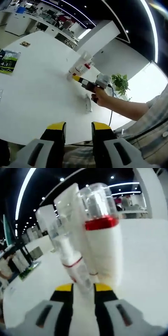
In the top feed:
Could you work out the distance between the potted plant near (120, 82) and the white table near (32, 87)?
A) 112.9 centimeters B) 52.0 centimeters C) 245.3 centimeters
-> A
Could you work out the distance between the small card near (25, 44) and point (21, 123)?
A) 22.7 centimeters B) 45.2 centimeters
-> B
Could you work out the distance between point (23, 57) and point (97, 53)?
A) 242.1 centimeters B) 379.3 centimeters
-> B
